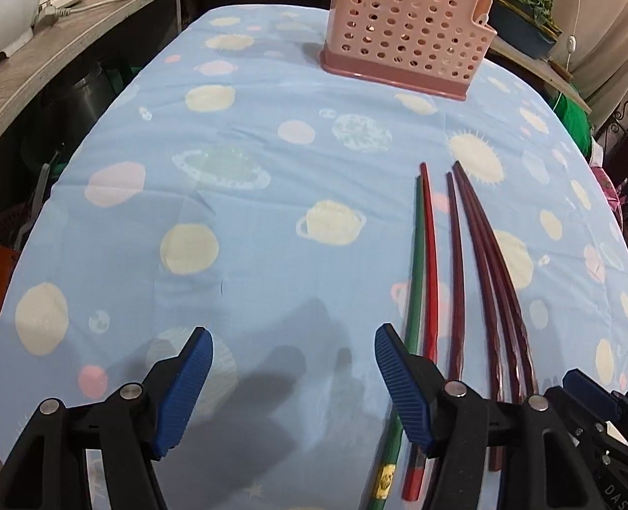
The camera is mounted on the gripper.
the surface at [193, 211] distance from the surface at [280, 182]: 61 mm.
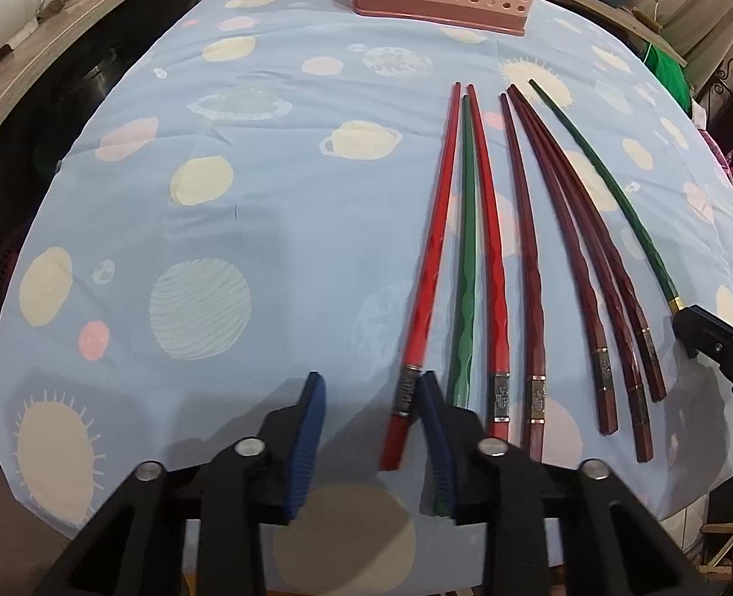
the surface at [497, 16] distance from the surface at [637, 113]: 175 mm.
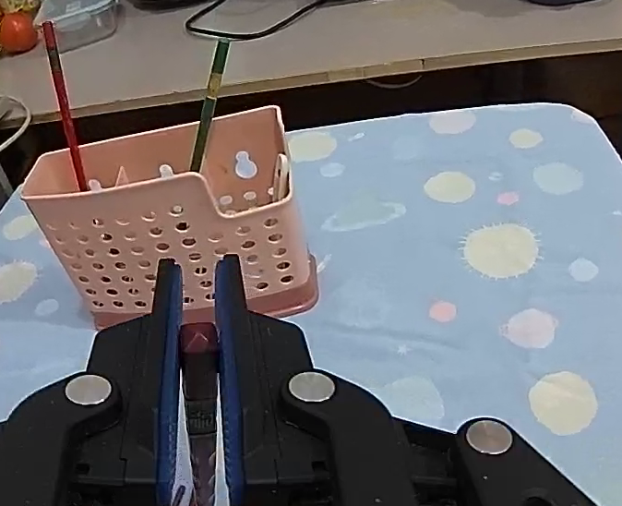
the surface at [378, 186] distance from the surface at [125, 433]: 477 mm.
